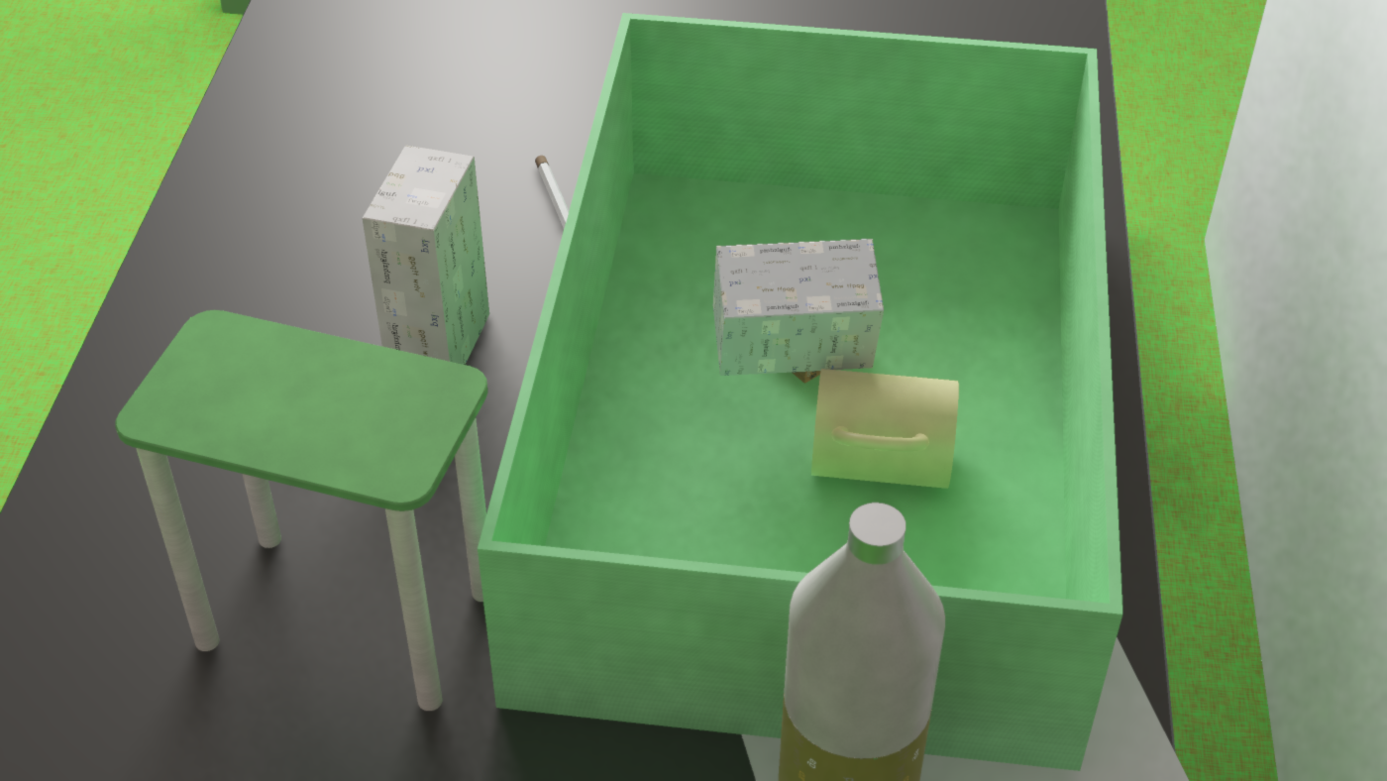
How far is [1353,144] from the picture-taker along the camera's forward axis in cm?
221.7

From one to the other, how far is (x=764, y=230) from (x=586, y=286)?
23.4 centimetres

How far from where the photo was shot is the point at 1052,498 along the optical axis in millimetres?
1423

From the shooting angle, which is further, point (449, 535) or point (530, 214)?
point (530, 214)

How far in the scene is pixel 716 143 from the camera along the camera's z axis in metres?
1.664

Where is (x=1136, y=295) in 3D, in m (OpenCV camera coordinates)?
(0.708, -0.151, 2.972)

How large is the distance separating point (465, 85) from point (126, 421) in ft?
2.345

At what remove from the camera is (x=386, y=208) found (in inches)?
55.30

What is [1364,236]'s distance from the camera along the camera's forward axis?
2140mm

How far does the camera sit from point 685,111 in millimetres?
1643

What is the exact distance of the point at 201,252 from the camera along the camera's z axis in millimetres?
1624

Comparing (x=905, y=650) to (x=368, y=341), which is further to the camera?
(x=368, y=341)

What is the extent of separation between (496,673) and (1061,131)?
0.705 m

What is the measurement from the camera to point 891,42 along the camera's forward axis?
156.6 cm

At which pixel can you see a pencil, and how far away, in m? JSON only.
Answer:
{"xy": [552, 188], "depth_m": 1.673}

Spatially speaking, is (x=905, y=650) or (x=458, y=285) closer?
(x=905, y=650)

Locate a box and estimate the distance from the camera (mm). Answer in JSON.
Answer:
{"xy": [797, 306], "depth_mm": 1365}

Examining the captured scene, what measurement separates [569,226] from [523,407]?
0.191 meters

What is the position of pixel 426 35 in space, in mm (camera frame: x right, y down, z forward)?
(-267, -355, 1859)
